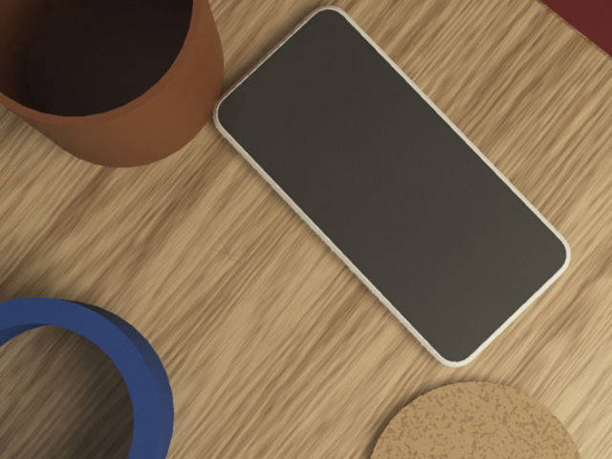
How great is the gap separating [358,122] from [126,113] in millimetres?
131

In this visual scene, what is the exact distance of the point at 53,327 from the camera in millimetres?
530

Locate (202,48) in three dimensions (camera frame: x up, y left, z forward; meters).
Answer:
(0.065, 0.037, 0.449)

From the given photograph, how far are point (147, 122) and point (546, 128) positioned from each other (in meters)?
0.179

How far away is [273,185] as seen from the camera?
52.7 cm

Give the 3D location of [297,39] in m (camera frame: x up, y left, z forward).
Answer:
(0.080, 0.003, 0.531)

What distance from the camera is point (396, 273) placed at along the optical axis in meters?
0.523

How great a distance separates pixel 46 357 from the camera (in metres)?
0.529

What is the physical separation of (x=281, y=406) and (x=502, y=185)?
0.130m

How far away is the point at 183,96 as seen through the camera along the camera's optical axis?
1.508ft

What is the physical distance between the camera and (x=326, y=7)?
53.3cm

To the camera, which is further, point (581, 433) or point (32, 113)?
point (581, 433)

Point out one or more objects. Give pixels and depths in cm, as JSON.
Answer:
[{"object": "phone", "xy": [391, 185], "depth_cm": 52.6}]

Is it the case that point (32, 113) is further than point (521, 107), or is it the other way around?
point (521, 107)

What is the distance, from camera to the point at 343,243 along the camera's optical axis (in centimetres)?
52.4

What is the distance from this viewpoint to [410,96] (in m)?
0.529

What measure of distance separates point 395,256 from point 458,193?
3.7 centimetres

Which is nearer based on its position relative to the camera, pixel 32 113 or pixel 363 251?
pixel 32 113
